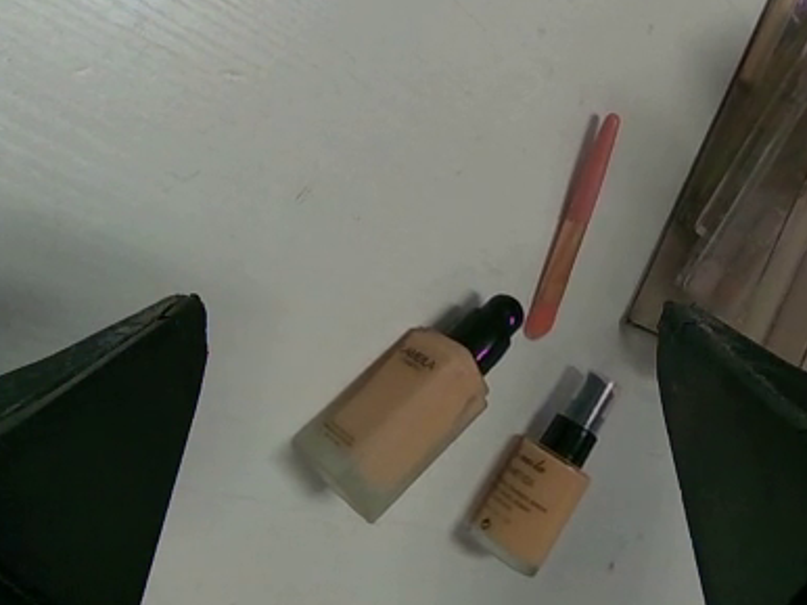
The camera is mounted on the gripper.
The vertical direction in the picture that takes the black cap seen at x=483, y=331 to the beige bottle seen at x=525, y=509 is down.
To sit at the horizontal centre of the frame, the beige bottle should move left.
